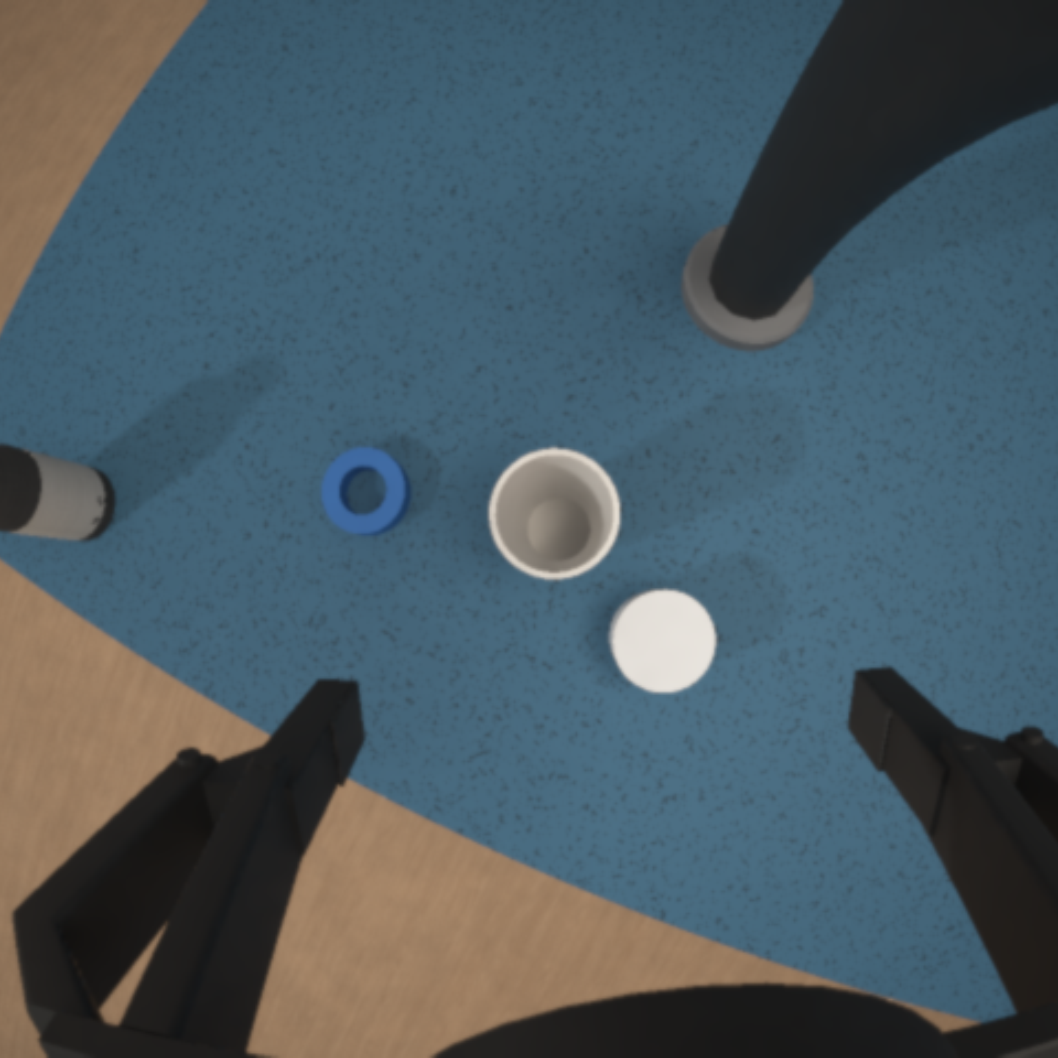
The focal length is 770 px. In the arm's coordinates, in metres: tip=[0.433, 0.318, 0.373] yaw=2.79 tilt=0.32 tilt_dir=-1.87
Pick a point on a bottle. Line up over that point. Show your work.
Bottle: pixel (27, 492)
Going straight down, the gripper lands at: (587, 628)
Offset right in the picture: about -0.345 m
Offset up in the picture: about 0.084 m
Picture right, in the arm's axes = (cos(yaw), sin(yaw)) = (cos(2.79), sin(2.79)) = (-0.939, 0.344)
Picture up, in the arm's axes = (-sin(yaw), cos(yaw)) = (-0.344, -0.939)
Move = offset right * picture right + offset up * picture up = -0.345 * (-0.939, 0.344) + 0.084 * (-0.344, -0.939) = (0.295, -0.198) m
Goal = tip + move = (0.433, 0.318) + (0.295, -0.198) = (0.728, 0.120) m
Length of the move = sqrt(0.295^2 + (-0.198)^2) = 0.355 m
Lined up before moving (within 0.02 m)? 0.355 >= 0.02, so no
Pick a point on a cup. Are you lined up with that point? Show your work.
Cup: pixel (554, 514)
Going straight down, the gripper lands at: (587, 628)
Offset right in the picture: about -0.020 m
Offset up in the picture: about 0.074 m
Picture right, in the arm's axes = (cos(yaw), sin(yaw)) = (cos(2.79), sin(2.79)) = (-0.939, 0.344)
Picture up, in the arm's axes = (-sin(yaw), cos(yaw)) = (-0.344, -0.939)
Move = offset right * picture right + offset up * picture up = -0.020 * (-0.939, 0.344) + 0.074 * (-0.344, -0.939) = (-0.007, -0.076) m
Goal = tip + move = (0.433, 0.318) + (-0.007, -0.076) = (0.426, 0.242) m
Length of the move = sqrt((-0.007)^2 + (-0.076)^2) = 0.076 m
Lined up (within 0.02 m)? 0.076 >= 0.02, so no
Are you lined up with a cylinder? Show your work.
Cylinder: pixel (662, 640)
Going straight down, the gripper lands at: (587, 628)
Offset right in the picture: about 0.043 m
Offset up in the picture: about -0.004 m
Picture right, in the arm's axes = (cos(yaw), sin(yaw)) = (cos(2.79), sin(2.79)) = (-0.939, 0.344)
Picture up, in the arm's axes = (-sin(yaw), cos(yaw)) = (-0.344, -0.939)
Move = offset right * picture right + offset up * picture up = 0.043 * (-0.939, 0.344) + (-0.004) * (-0.344, -0.939) = (-0.039, 0.019) m
Goal = tip + move = (0.433, 0.318) + (-0.039, 0.019) = (0.394, 0.337) m
Length of the move = sqrt((-0.039)^2 + 0.019^2) = 0.043 m
Lined up (within 0.02 m)? 0.043 >= 0.02, so no
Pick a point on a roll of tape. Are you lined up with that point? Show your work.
Roll of tape: pixel (342, 479)
Going straight down, the gripper lands at: (587, 628)
Offset right in the picture: about -0.156 m
Offset up in the picture: about 0.098 m
Picture right, in the arm's axes = (cos(yaw), sin(yaw)) = (cos(2.79), sin(2.79)) = (-0.939, 0.344)
Picture up, in the arm's axes = (-sin(yaw), cos(yaw)) = (-0.344, -0.939)
Move = offset right * picture right + offset up * picture up = -0.156 * (-0.939, 0.344) + 0.098 * (-0.344, -0.939) = (0.113, -0.146) m
Goal = tip + move = (0.433, 0.318) + (0.113, -0.146) = (0.546, 0.172) m
Length of the move = sqrt(0.113^2 + (-0.146)^2) = 0.185 m
Lined up (within 0.02 m)? 0.185 >= 0.02, so no
